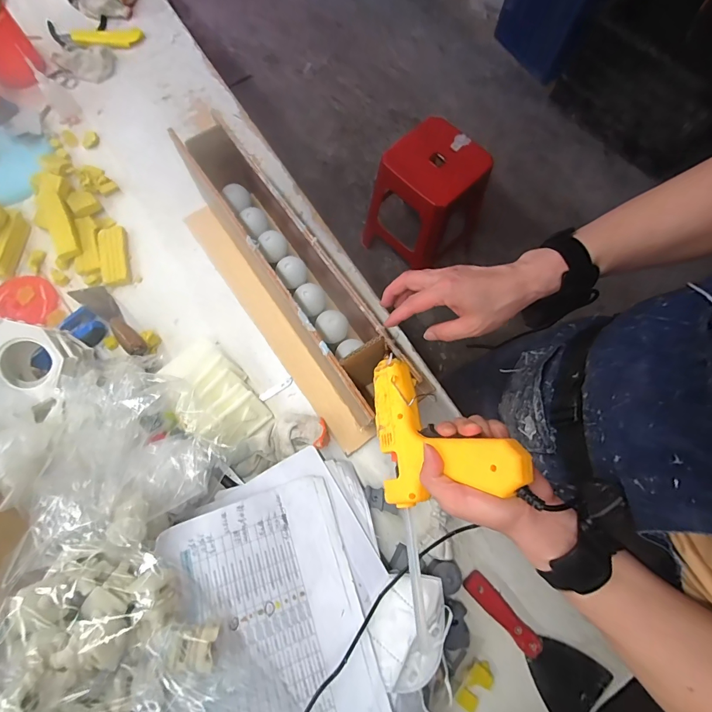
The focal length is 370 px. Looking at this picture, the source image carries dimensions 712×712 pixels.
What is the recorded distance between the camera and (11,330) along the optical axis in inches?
18.53

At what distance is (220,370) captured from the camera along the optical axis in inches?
22.53

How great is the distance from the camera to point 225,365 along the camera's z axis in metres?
0.577

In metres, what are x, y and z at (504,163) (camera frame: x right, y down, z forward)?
(0.717, -0.925, 1.759)

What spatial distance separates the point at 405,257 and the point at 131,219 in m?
1.070

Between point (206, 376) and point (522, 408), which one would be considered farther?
point (206, 376)

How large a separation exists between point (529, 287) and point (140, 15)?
3.670 feet

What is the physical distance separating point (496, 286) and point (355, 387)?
0.194 meters

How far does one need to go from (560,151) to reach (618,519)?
1.919m

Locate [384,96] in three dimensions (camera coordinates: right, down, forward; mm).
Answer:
(145, -1303, 1831)

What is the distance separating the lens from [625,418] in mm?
285

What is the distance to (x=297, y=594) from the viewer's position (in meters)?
0.455

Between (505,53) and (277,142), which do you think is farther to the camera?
(505,53)

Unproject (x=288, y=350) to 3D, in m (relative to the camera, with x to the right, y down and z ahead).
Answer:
(-0.113, -0.009, 0.609)

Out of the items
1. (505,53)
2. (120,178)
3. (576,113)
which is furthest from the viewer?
(505,53)

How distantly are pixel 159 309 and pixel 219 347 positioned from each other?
13.2 cm

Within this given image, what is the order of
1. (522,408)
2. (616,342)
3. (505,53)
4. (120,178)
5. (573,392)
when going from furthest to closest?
1. (505,53)
2. (120,178)
3. (522,408)
4. (573,392)
5. (616,342)

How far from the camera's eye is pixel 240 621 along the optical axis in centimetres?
42.7

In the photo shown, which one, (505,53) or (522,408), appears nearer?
(522,408)

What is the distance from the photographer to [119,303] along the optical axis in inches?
25.14

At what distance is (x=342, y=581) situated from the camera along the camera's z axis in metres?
0.463

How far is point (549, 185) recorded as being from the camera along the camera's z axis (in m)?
1.751
